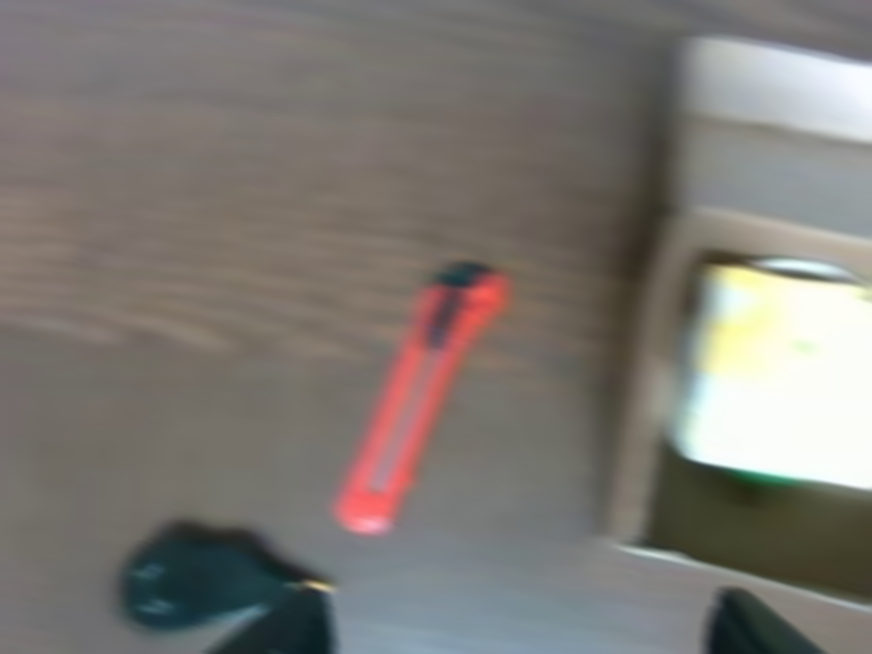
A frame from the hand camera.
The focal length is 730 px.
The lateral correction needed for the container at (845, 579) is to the right.
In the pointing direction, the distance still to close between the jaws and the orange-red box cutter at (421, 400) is 26.3 cm.
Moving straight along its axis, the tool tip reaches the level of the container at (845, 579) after 20.5 cm.
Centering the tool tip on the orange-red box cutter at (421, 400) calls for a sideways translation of 4.8 cm left.
